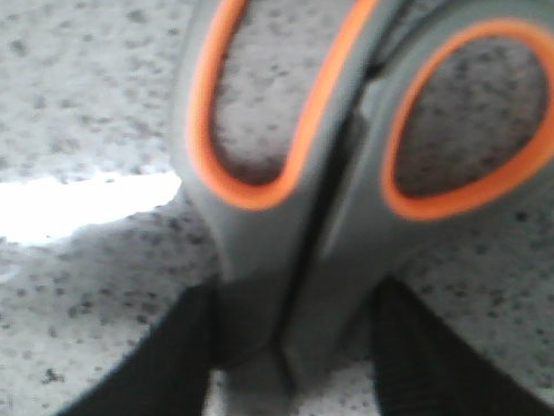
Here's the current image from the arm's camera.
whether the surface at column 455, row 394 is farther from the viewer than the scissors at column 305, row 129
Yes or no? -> No.
